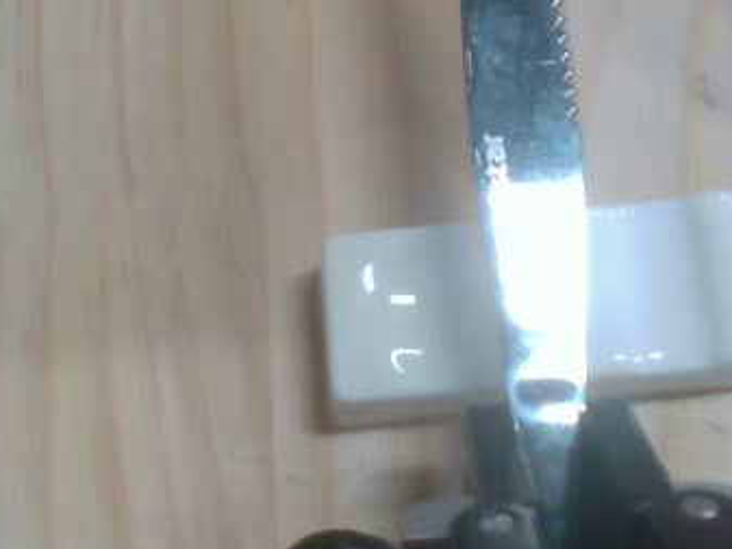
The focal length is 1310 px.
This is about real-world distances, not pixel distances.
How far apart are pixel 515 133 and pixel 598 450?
0.046m

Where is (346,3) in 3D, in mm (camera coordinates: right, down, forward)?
(-4, -56, 268)

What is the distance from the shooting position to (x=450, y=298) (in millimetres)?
227

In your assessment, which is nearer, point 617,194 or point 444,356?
point 444,356

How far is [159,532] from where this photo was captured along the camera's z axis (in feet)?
0.779

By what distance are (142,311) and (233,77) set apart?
0.171 ft

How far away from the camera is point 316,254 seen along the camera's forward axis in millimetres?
251

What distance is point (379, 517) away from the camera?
234 mm

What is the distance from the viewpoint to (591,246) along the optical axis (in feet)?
0.750

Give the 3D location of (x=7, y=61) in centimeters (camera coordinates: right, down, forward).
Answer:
(-7.5, -4.4, 27.2)

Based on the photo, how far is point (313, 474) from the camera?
0.238 m

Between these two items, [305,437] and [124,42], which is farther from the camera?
[124,42]

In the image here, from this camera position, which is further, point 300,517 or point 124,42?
point 124,42

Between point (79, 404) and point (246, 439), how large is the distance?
3.3 centimetres

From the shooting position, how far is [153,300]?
9.91 inches

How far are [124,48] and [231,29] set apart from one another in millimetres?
22

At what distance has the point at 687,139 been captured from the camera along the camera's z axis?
251 millimetres

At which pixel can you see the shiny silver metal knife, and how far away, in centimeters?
(515, 66), 18.3 centimeters
